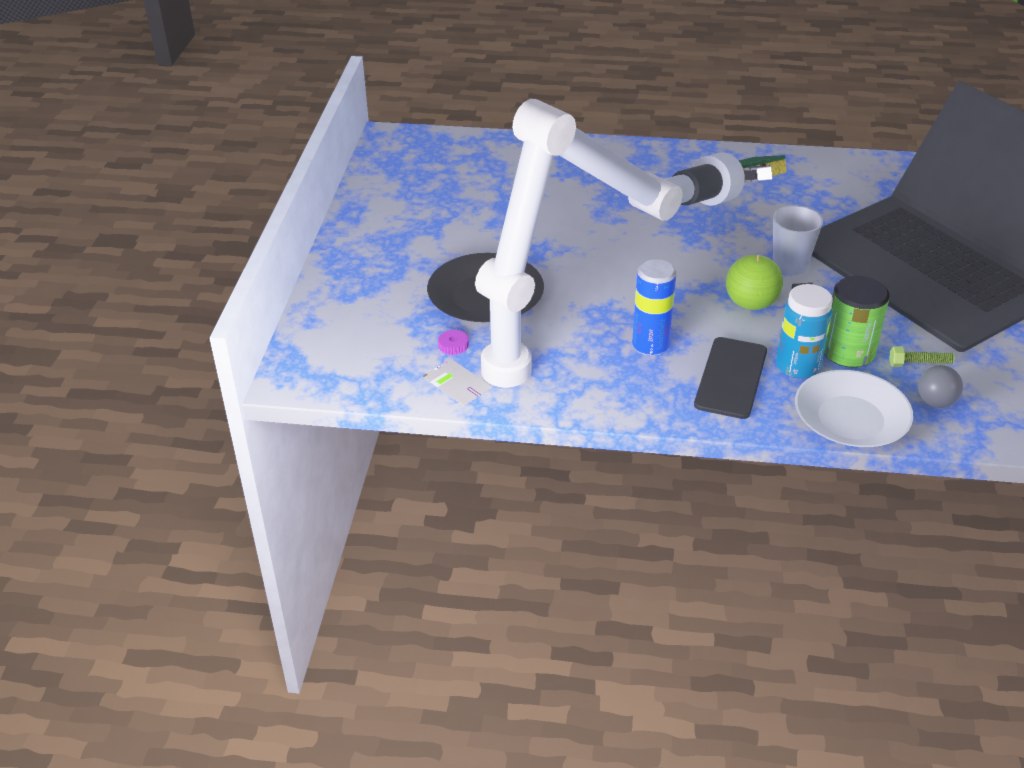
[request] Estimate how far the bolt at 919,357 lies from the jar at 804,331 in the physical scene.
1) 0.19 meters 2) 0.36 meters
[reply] 1
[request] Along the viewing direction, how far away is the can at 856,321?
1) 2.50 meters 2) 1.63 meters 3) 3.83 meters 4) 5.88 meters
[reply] 2
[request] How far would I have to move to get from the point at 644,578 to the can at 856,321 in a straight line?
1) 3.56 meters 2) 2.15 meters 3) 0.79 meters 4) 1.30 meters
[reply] 3
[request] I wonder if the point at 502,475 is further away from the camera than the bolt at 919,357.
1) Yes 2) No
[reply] 1
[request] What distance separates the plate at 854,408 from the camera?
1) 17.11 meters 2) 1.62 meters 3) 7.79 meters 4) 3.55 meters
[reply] 2
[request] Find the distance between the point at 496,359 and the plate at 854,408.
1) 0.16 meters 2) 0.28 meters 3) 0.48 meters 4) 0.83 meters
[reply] 3
